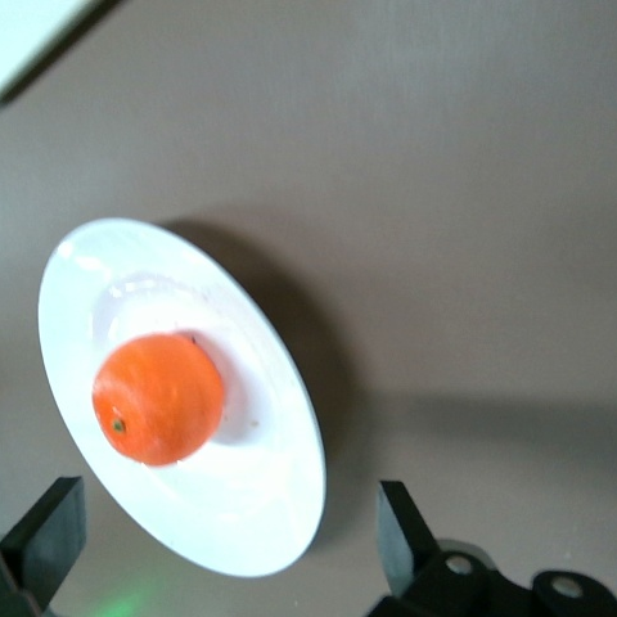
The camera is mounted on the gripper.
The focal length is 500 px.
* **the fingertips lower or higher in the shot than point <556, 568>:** higher
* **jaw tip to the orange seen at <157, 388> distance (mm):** 96
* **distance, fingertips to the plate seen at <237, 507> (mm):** 143
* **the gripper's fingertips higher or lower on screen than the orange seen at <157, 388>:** lower
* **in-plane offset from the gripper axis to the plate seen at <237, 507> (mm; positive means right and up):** -6, -72
